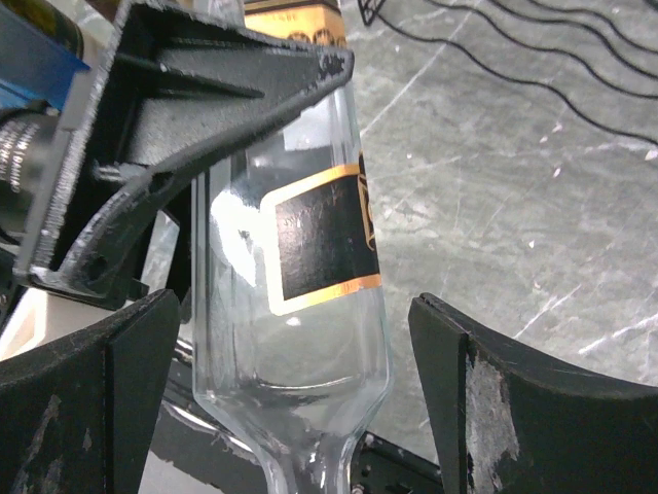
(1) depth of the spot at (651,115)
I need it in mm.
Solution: 388 mm
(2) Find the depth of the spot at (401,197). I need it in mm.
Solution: 421 mm
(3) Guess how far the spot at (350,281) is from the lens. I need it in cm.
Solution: 14 cm
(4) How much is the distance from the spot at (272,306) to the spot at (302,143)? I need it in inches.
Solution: 2 in
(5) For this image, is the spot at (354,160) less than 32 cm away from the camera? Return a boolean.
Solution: true
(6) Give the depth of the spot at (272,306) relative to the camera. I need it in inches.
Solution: 6 in
